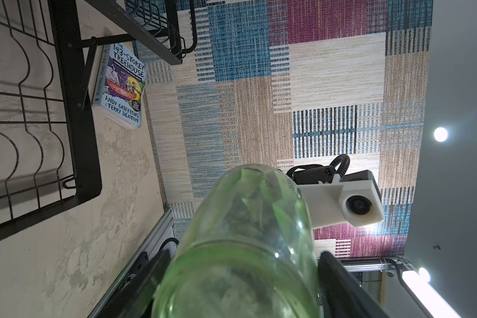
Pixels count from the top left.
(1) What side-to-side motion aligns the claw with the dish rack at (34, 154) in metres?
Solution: left: 0.333
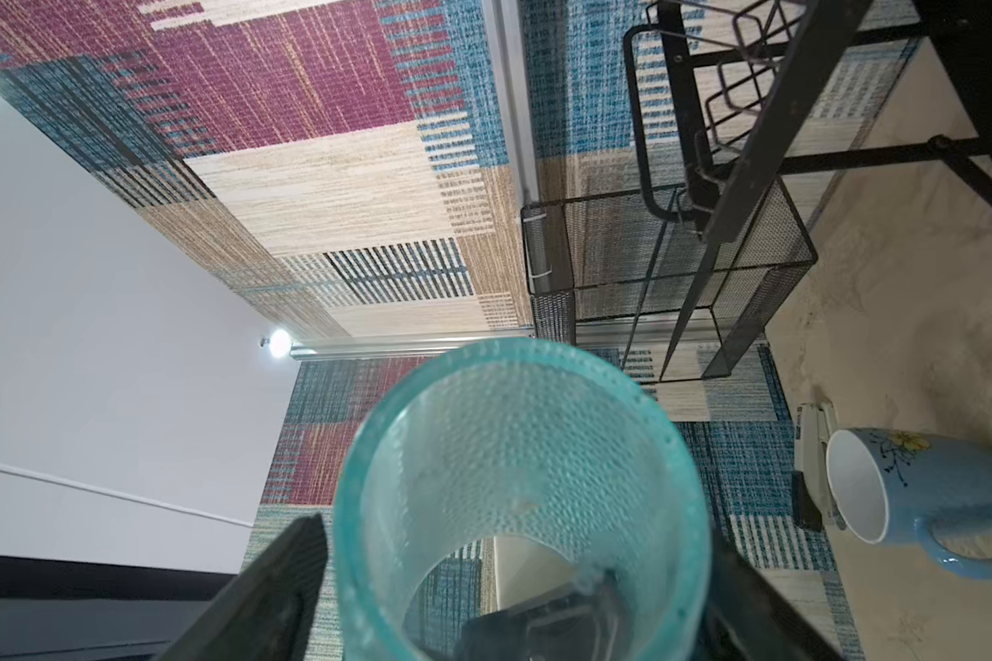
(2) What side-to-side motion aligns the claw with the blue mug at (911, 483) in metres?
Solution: right: 0.312
